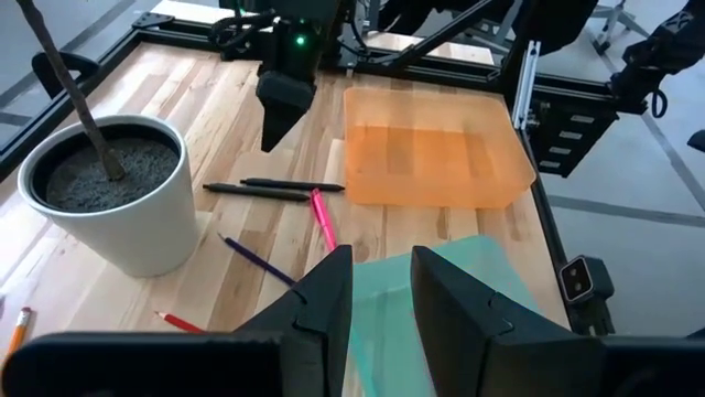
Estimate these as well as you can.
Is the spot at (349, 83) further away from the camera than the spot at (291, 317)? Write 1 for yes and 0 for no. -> 1
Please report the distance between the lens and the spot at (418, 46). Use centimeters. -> 67.7 cm.
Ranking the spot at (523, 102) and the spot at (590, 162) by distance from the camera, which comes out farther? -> The spot at (590, 162).
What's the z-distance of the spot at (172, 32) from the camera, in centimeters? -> 70.7 cm.
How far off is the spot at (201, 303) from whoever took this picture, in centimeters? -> 38.7 cm.
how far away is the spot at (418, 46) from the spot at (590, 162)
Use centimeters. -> 182.7 cm.
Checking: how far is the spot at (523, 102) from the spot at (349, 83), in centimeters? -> 32.3 cm.
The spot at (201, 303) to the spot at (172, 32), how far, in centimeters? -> 58.6 cm.
